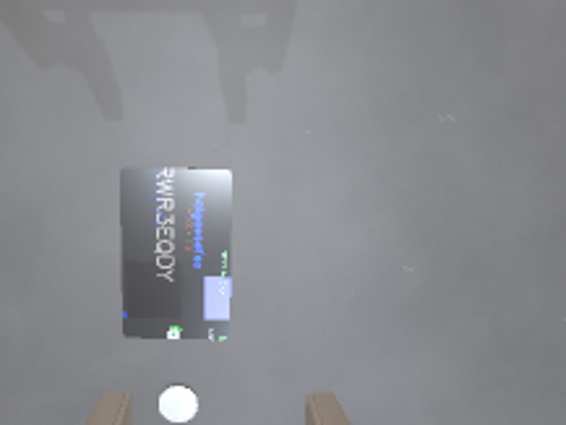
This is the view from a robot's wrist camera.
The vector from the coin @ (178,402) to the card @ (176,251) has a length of 8.0 centimeters.
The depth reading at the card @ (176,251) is 26.6 centimeters.
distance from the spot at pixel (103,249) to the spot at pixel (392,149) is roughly 14.8 centimeters
